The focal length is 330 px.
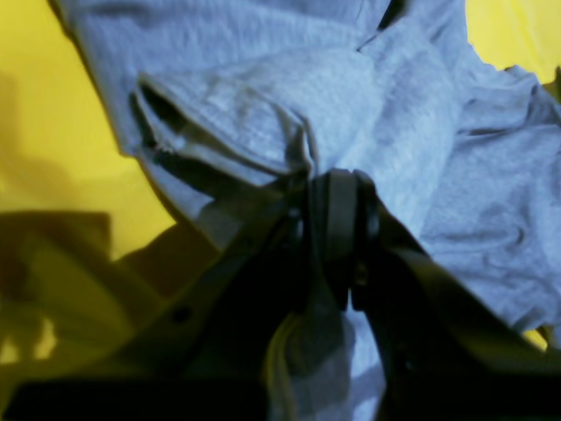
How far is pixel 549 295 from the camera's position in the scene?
0.275 meters

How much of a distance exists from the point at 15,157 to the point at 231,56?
10.0 centimetres

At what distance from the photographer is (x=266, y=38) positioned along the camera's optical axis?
17.0 centimetres

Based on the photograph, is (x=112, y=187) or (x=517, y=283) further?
(x=517, y=283)

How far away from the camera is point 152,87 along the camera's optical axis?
0.143m

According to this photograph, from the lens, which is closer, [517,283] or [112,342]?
[112,342]

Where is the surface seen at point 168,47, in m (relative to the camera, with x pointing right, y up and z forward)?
(-0.049, 0.073, 0.157)

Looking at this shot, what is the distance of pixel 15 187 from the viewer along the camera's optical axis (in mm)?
146

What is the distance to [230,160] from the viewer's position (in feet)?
0.448

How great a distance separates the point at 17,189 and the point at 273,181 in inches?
4.03

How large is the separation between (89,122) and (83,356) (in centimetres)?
10.0

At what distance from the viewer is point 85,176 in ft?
0.510

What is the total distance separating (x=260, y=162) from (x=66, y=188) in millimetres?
85

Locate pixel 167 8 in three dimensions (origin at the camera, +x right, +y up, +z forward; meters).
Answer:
(-0.048, 0.087, 0.151)

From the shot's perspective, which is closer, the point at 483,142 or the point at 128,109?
the point at 128,109

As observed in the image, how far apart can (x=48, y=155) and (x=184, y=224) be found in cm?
6.0

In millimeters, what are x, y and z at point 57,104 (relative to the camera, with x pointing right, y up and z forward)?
(-92, 44, 151)

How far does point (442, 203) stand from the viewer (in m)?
0.256

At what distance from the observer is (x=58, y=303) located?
151 mm

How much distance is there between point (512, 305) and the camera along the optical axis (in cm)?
25.6

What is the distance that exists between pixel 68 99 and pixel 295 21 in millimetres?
113
